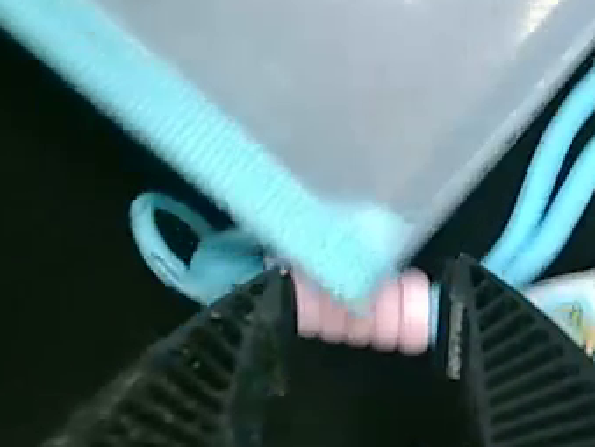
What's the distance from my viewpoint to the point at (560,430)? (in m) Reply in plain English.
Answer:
The depth of the point at (560,430) is 0.093 meters.
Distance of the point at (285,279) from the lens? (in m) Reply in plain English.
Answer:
The estimated depth of the point at (285,279) from the camera is 0.133 meters.
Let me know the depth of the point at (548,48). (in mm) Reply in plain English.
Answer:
Relative to the camera, the point at (548,48) sits at a depth of 163 millimeters.
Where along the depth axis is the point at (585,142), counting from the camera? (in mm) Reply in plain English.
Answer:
Measured from the camera, the point at (585,142) is 162 millimeters away.
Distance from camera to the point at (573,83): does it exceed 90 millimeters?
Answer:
yes
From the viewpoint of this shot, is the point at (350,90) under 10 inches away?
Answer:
yes
